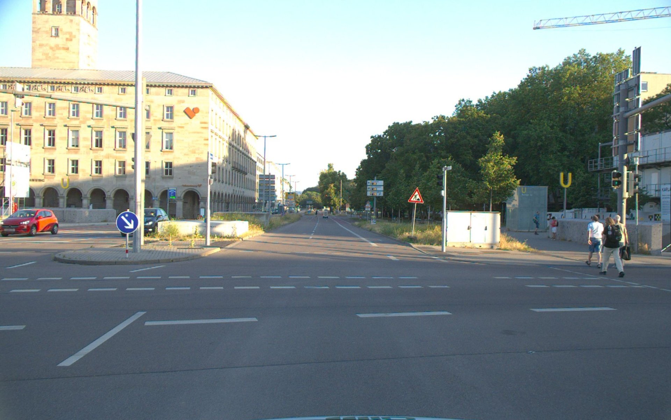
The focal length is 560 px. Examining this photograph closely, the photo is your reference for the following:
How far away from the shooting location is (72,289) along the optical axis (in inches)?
447

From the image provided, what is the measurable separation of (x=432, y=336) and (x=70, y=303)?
626 centimetres

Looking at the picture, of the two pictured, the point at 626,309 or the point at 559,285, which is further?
the point at 559,285

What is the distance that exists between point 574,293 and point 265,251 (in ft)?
43.4

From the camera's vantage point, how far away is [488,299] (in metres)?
10.8

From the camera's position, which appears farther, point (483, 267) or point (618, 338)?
point (483, 267)

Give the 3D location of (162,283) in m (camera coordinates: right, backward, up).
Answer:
(-3.94, -12.47, -1.61)

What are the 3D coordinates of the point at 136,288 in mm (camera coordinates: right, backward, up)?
(-4183, -11519, -1598)

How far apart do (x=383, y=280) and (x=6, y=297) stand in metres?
7.95

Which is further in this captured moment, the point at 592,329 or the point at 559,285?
the point at 559,285

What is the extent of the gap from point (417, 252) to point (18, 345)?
1979 cm

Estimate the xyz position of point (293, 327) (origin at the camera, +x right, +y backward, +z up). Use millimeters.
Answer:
(-660, -7867, -1599)

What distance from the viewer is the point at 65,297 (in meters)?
10.3

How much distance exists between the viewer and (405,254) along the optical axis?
24015mm

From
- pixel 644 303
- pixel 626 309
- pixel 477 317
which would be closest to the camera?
pixel 477 317

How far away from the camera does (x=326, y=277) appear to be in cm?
1432

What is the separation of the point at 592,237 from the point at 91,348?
17273 millimetres

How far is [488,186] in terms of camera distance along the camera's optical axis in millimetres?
31623

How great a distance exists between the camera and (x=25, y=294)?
10.8 meters

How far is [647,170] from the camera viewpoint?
167 ft

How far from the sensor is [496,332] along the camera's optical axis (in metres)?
7.63

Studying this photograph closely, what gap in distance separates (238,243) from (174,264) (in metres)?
9.05

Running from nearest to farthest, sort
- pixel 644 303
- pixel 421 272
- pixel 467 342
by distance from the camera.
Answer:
pixel 467 342
pixel 644 303
pixel 421 272
